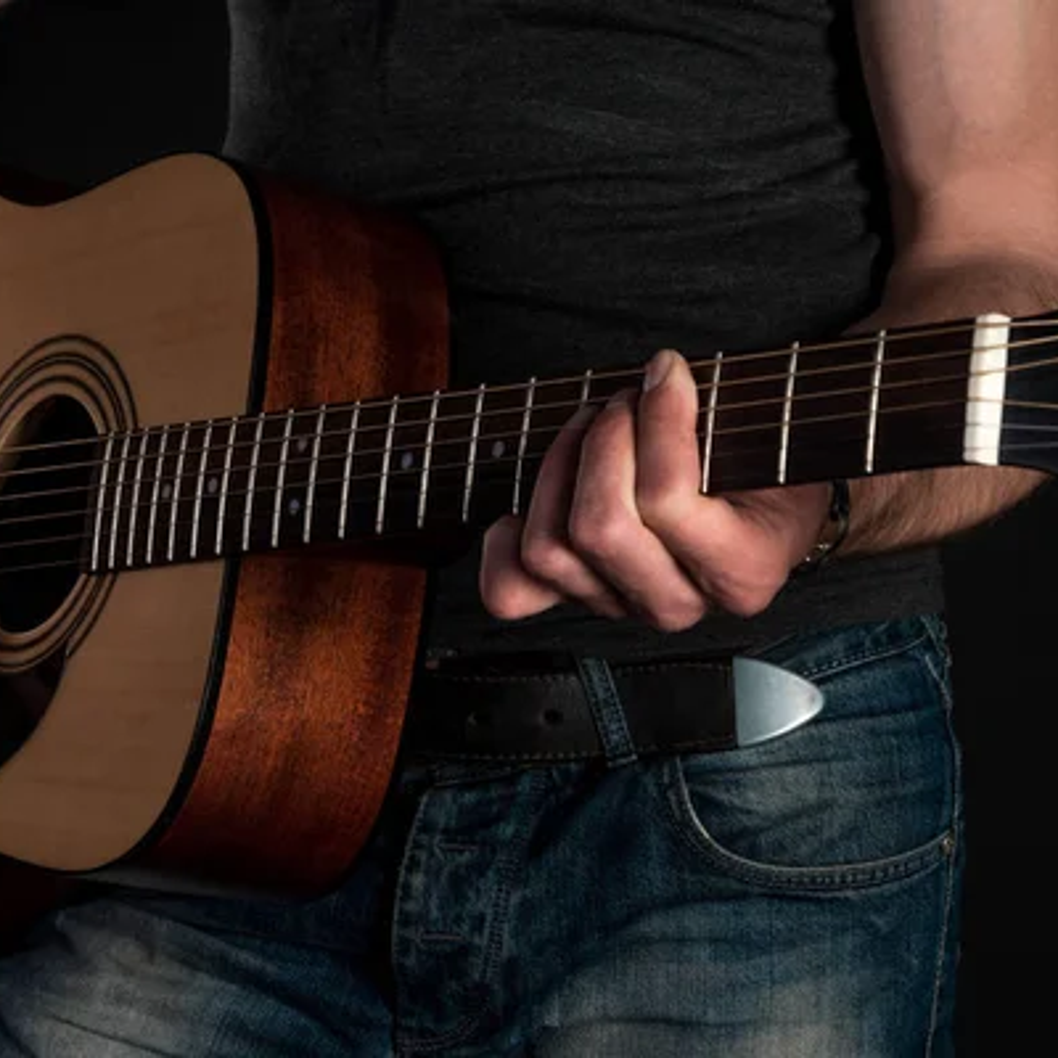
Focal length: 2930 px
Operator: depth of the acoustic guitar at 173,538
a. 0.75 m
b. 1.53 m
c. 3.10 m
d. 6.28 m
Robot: b.
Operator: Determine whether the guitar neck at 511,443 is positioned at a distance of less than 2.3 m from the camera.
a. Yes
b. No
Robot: a.
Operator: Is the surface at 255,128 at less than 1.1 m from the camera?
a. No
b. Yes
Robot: a.
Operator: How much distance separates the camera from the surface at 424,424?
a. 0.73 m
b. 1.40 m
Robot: b.
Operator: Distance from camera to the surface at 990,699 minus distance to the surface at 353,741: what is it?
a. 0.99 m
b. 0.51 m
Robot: b.
